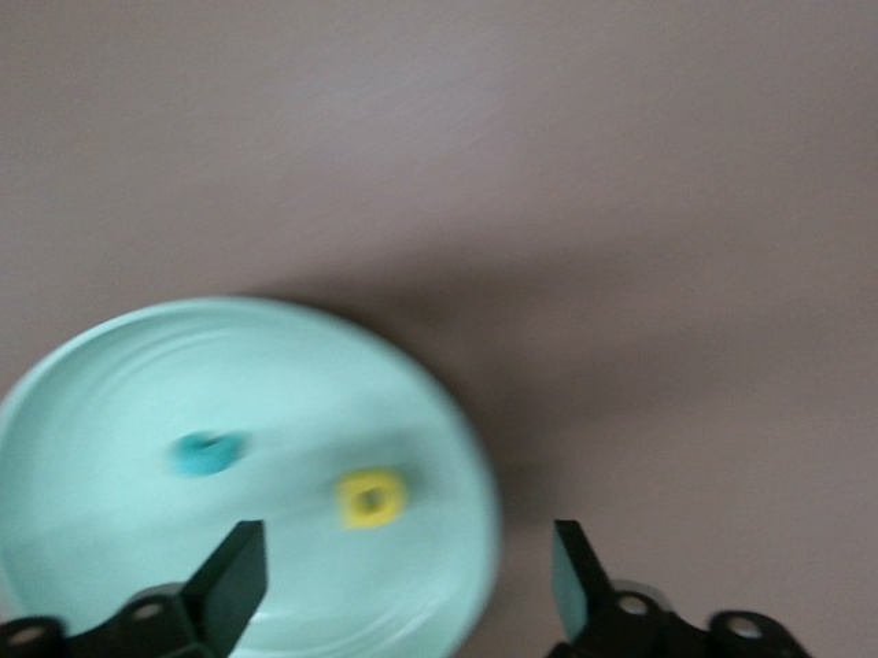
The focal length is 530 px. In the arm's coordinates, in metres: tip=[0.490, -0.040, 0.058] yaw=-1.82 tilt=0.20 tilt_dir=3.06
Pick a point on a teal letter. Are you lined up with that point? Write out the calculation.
Teal letter: at (207, 454)
Going straight down, the gripper lands at: (412, 447)
Offset right in the image ≈ -0.084 m
Offset up in the image ≈ -0.002 m
Image right, in the arm's axes = (cos(yaw), sin(yaw)) = (cos(-1.82), sin(-1.82)) = (-0.247, -0.969)
Image up, in the arm's axes = (-sin(yaw), cos(yaw)) = (0.969, -0.247)
Move = offset right · image right + offset up · image up = -0.084 · (-0.247, -0.969) + (-0.002) · (0.969, -0.247) = (0.019, 0.082) m
New position = tip + move = (0.490, -0.040) + (0.019, 0.082) = (0.509, 0.042) m
Length of the move = √(0.019² + 0.082²) = 0.084 m
Lined up (within 0.02 m)? 0.084 ≥ 0.02, so no
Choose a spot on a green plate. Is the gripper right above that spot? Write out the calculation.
Green plate: at (111, 398)
Going straight down, the gripper lands at: (412, 447)
Offset right in the image ≈ -0.121 m
Offset up in the image ≈ 0.024 m
Image right, in the arm's axes = (cos(yaw), sin(yaw)) = (cos(-1.82), sin(-1.82)) = (-0.247, -0.969)
Image up, in the arm's axes = (-sin(yaw), cos(yaw)) = (0.969, -0.247)
Move = offset right · image right + offset up · image up = -0.121 · (-0.247, -0.969) + 0.024 · (0.969, -0.247) = (0.053, 0.111) m
New position = tip + move = (0.490, -0.040) + (0.053, 0.111) = (0.543, 0.071) m
Length of the move = √(0.053² + 0.111²) = 0.123 m
Lined up (within 0.02 m)? 0.123 ≥ 0.02, so no
